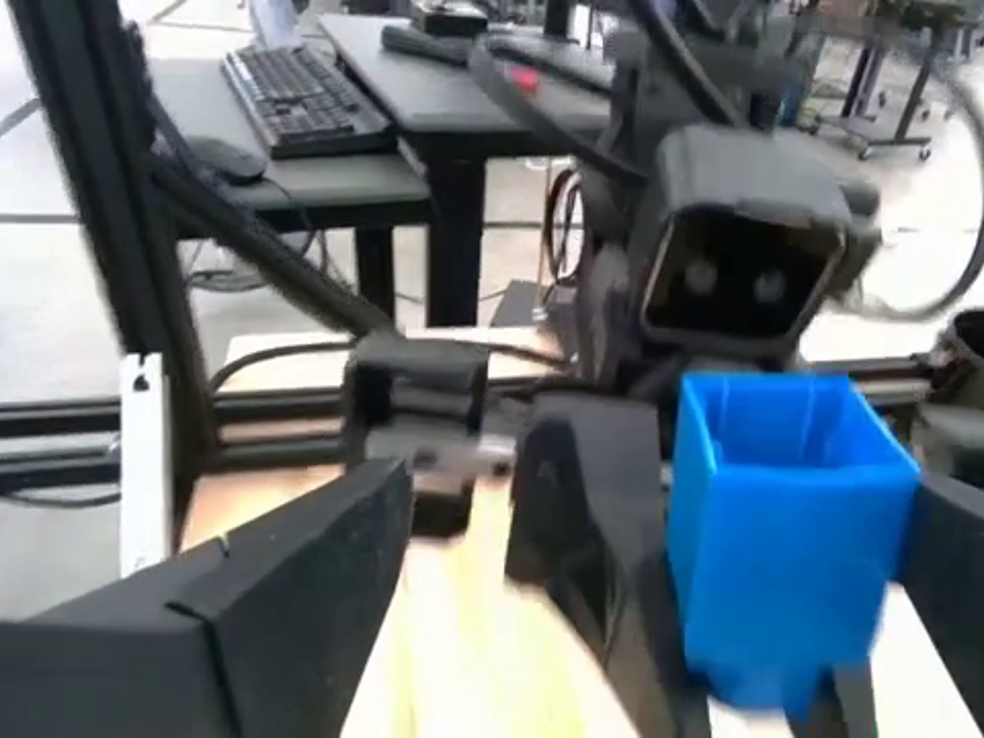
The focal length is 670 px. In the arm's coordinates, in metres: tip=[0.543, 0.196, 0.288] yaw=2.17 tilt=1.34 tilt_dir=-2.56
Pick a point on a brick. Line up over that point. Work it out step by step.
Brick: at (788, 509)
Where the gripper would land: (623, 618)
Offset right in the picture ≈ 0.020 m
Offset up in the picture ≈ -0.006 m, ignoring height (the point only appears above the landing spot because of the viewpoint)
Picture right, in the arm's axes = (cos(yaw), sin(yaw)) = (cos(2.17), sin(2.17)) = (-0.564, 0.826)
Picture up, in the arm's axes = (-sin(yaw), cos(yaw)) = (-0.826, -0.564)
Move = offset right × picture right + offset up × picture up = 0.020 × (-0.564, 0.826) + (-0.006) × (-0.826, -0.564) = (-0.006, 0.020) m
New position = tip + move = (0.543, 0.196) + (-0.006, 0.020) = (0.537, 0.216) m
Length of the move = √((-0.006)² + 0.020²) = 0.021 m
Lined up before moving (within 0.02 m)? 0.021 ≥ 0.02, so no
